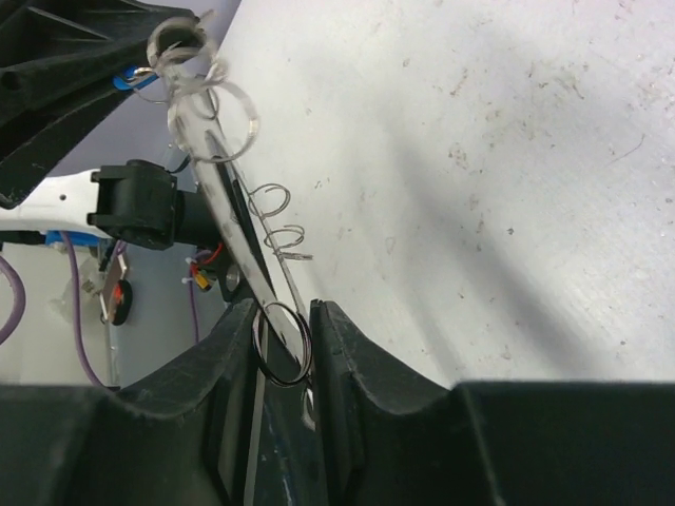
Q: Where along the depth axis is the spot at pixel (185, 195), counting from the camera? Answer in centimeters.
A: Roughly 50.9 cm.
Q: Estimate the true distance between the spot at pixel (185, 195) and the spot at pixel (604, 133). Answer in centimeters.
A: Roughly 40.7 cm.
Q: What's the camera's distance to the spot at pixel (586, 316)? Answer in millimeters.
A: Roughly 240 mm.
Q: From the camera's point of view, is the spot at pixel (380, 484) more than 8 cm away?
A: No.
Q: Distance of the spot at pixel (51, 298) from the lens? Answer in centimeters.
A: Roughly 241.1 cm.
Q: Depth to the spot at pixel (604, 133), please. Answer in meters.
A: Roughly 0.246 m.
